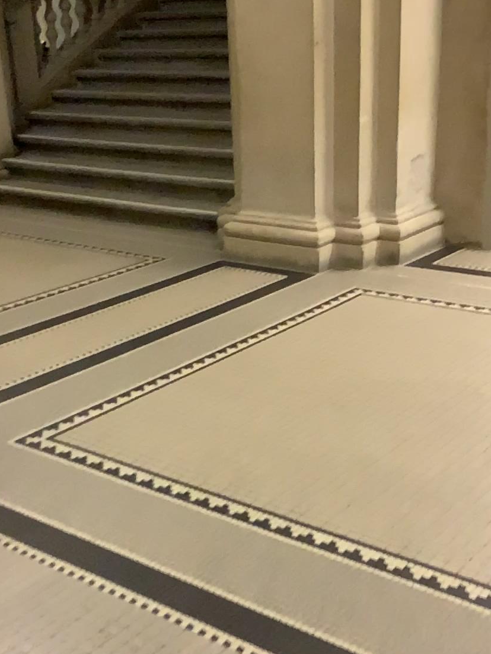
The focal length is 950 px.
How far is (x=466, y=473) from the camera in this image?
3.11 metres

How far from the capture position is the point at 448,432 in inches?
134

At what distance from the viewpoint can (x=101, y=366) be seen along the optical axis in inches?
166

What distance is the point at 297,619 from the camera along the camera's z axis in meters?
2.37

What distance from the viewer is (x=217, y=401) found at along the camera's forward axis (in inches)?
148

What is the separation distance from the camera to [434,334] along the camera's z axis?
14.7 feet

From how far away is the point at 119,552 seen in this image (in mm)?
2713

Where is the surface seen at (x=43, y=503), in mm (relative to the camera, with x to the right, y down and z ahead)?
(-649, 569, 3009)

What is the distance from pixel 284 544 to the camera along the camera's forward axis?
2.72 m

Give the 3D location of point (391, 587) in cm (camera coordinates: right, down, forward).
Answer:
(39, 70, 249)

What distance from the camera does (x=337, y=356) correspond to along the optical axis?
421 centimetres
